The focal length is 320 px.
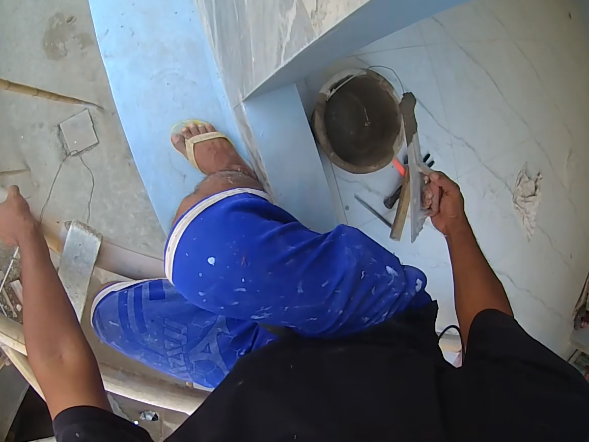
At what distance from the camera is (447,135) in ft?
3.301

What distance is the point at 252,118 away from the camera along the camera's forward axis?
0.608 metres

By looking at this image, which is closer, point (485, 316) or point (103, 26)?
point (485, 316)

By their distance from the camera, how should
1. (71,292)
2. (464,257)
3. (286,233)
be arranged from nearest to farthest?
(286,233) → (71,292) → (464,257)

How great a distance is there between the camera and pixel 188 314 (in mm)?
468

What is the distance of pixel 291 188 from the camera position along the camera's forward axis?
2.185 ft

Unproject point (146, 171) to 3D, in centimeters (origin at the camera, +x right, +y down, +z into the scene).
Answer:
(-36.1, -11.9, 70.0)

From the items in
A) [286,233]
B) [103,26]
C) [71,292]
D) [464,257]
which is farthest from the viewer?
[103,26]

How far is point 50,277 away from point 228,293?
0.936 ft

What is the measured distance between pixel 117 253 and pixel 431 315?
1.818ft

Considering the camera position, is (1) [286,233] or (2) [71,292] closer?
(1) [286,233]

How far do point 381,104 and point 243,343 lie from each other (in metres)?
0.655

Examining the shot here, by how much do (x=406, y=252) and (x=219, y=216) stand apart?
90.5 centimetres

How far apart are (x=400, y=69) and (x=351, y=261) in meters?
0.787

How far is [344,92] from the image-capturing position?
78.3cm

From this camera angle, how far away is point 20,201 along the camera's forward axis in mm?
378

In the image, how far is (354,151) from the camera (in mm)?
852

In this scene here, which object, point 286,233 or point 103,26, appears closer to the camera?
point 286,233

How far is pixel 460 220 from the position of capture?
1.765ft

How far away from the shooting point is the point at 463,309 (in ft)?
1.518

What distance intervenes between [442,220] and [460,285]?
0.140 metres

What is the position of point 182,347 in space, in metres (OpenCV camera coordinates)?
(-0.173, 0.202, 0.446)

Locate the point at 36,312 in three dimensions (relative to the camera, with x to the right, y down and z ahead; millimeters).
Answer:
(-335, 128, 296)
